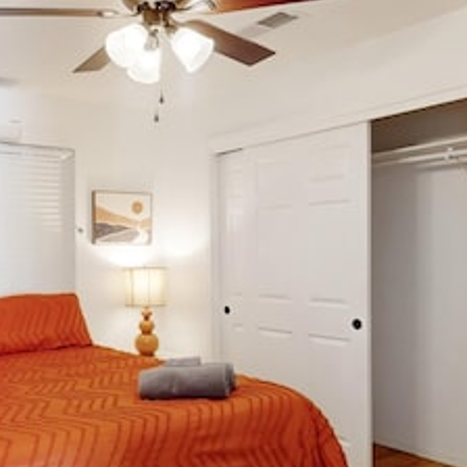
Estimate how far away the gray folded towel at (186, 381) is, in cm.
246.9
